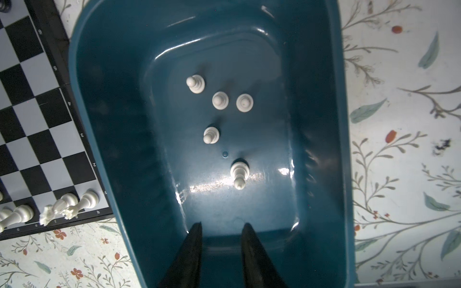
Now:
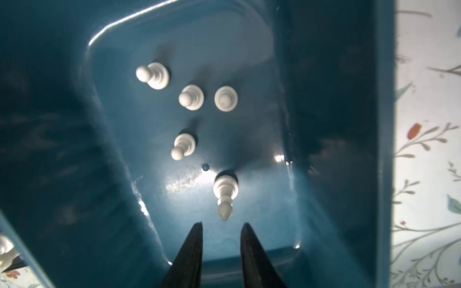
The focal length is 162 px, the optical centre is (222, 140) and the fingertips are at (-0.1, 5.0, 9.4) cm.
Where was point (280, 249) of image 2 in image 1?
[281, 229]
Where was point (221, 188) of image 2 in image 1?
[236, 170]
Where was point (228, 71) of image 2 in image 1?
[247, 83]
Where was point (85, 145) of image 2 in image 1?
[141, 129]
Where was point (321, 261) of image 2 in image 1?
[313, 242]
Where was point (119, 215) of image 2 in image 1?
[156, 186]
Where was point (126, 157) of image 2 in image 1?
[166, 142]
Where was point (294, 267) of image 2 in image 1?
[292, 244]
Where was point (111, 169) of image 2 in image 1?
[155, 150]
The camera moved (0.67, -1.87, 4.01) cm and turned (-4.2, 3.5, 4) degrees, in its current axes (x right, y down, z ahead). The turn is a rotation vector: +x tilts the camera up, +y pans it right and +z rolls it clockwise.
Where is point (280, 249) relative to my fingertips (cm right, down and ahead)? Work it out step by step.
Match in image 1: (281, 229)
Lens distortion: small
Without the rotation = (281, 229) rotated by (4.2, -3.5, -4) degrees = (273, 209)
Shift in y = 209 - 249 = -40 px
Pixels from centre = 209 - 140 = 69 px
Depth = (focal length · move down - pixels from centre · move ahead) / shift = (162 · (-1.87) - 69 · 4.01) / (-40) = (-302.94 - 276.69) / (-40) = -579.63 / (-40) = 14.5 cm
Right of the camera ≈ 5.3 cm
Down from the camera ≈ 9.2 cm
From the fingertips = (right, down, depth) - fingertips = (5.3, 9.2, 14.5) - (-0.1, 5.0, 9.4) = (5.4, 4.2, 5.1) cm
If I closed now, would that point be between the fingertips? no
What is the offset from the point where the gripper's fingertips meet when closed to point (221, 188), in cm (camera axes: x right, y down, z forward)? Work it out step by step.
Match in image 1: (236, 170)
Lens distortion: small
Without the rotation = (236, 170) rotated by (4.2, -3.5, -4) degrees = (228, 157)
Shift in y = 157 - 188 = -31 px
Pixels from centre = 157 - 140 = 17 px
Depth = (focal length · move down - pixels from centre · move ahead) / shift = (162 · (-1.87) - 17 · 4.01) / (-31) = (-302.94 - 68.17) / (-31) = -371.11 / (-31) = 12.0 cm
Right of the camera ≈ -0.1 cm
Down from the camera ≈ 3.4 cm
From the fingertips = (right, down, depth) - fingertips = (-0.1, 3.4, 12.0) - (-0.1, 5.0, 9.4) = (0.0, -1.6, 2.6) cm
If I closed now, would that point be between the fingertips? no
